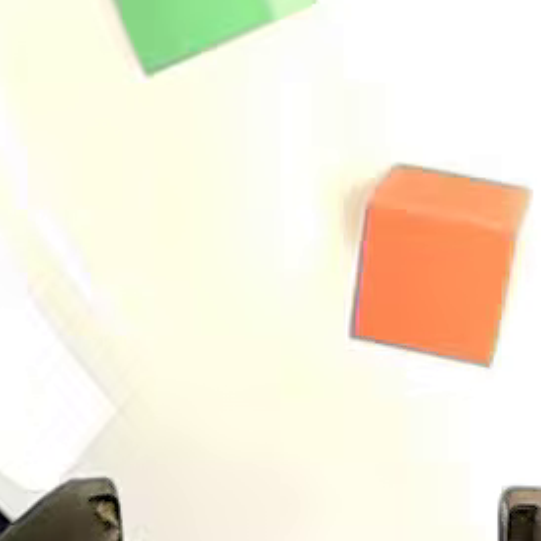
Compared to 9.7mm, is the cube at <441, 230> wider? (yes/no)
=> Yes.
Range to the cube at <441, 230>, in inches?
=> 5.9
